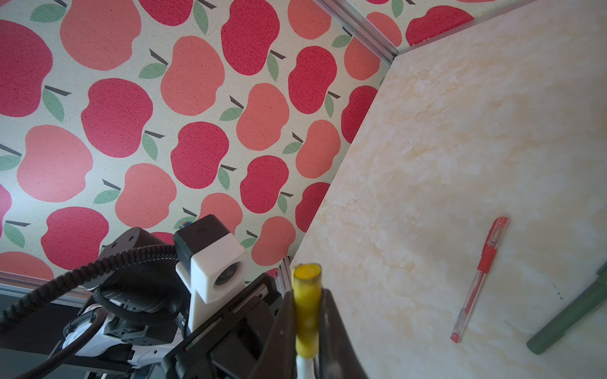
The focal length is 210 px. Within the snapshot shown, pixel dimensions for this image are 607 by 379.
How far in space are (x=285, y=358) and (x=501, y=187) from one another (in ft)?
1.113

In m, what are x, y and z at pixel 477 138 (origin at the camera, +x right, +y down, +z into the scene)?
(0.267, -0.064, 0.327)

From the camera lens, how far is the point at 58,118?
0.502 m

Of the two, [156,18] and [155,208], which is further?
[155,208]

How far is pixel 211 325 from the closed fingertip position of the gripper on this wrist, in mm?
104

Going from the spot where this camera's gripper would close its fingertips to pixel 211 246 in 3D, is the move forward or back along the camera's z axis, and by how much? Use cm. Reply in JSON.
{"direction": "forward", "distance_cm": 2.9}

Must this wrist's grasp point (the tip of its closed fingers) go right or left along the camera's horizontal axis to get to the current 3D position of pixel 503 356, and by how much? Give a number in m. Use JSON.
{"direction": "right", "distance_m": 0.202}

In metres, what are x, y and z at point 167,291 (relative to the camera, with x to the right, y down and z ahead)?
(-0.116, 0.085, 0.178)

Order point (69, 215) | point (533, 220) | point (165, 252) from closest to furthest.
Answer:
point (165, 252)
point (533, 220)
point (69, 215)

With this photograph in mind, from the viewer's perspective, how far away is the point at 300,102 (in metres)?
0.656

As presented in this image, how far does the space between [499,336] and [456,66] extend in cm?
42.7

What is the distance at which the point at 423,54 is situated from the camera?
0.525m

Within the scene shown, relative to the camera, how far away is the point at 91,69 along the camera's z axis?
1.624 feet

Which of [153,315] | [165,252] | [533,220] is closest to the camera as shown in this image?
[165,252]

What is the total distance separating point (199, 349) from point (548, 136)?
0.410 metres

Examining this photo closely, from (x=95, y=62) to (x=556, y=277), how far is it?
2.830 ft

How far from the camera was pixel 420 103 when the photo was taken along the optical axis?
18.37 inches

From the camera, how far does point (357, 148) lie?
0.621m

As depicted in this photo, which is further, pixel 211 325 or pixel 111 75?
pixel 111 75

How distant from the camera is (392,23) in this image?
578 mm

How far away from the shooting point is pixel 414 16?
0.522m

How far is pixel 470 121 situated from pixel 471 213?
150mm

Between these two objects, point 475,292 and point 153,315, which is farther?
point 475,292

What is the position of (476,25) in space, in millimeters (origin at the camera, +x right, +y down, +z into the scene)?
(336, -287, 413)

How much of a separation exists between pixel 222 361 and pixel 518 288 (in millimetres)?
294

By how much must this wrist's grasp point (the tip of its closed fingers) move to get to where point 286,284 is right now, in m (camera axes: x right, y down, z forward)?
(-0.060, 0.251, 0.581)

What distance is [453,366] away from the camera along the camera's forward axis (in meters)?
0.246
